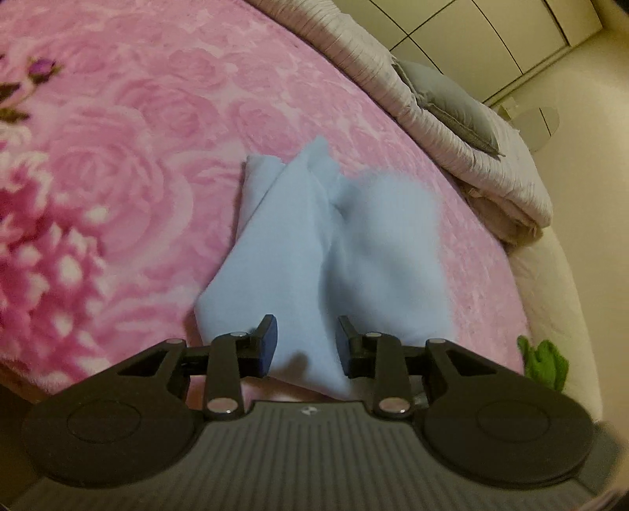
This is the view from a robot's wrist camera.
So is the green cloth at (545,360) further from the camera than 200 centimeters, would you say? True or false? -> false
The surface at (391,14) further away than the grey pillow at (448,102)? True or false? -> true
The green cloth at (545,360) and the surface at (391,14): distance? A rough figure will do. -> 2.10 meters
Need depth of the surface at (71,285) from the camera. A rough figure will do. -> 0.13 meters
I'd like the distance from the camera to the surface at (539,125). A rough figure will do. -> 1.38 meters
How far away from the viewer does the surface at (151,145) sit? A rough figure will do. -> 0.20 meters
